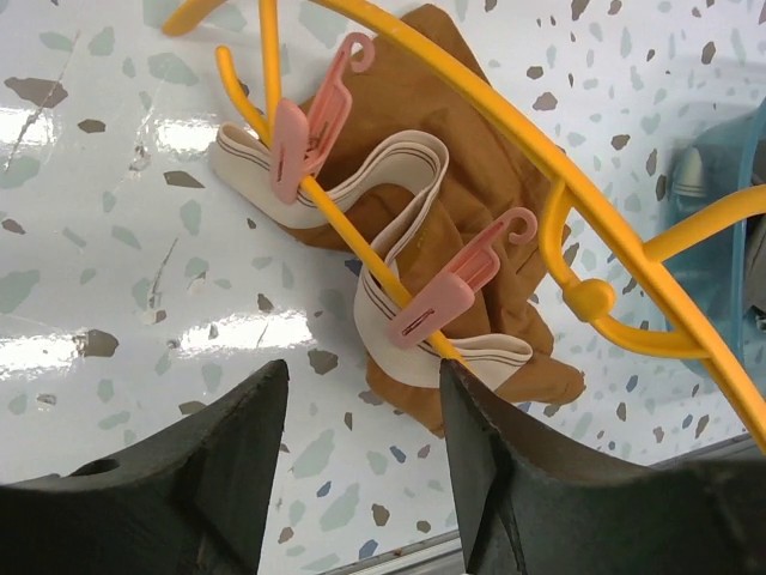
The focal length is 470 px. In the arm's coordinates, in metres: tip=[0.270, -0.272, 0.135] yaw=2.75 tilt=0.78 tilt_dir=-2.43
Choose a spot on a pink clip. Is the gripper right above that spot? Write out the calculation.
Pink clip: pixel (448, 296)
Where the gripper would land: (282, 301)
Error right in the picture ≈ 0.039 m
Error up in the picture ≈ 0.018 m
Picture right, in the arm's axes = (cos(yaw), sin(yaw)) = (cos(2.75), sin(2.75)) = (-0.924, 0.382)
Picture up, in the arm's axes = (-sin(yaw), cos(yaw)) = (-0.382, -0.924)
Move = error right × picture right + error up × picture up = 0.039 × (-0.924, 0.382) + 0.018 × (-0.382, -0.924) = (-0.043, -0.002) m
Goal = tip + move = (0.270, -0.272) + (-0.043, -0.002) = (0.227, -0.274) m
Length of the move = √((-0.043)² + (-0.002)²) = 0.043 m
Lined up (within 0.02 m)? 0.043 ≥ 0.02, so no
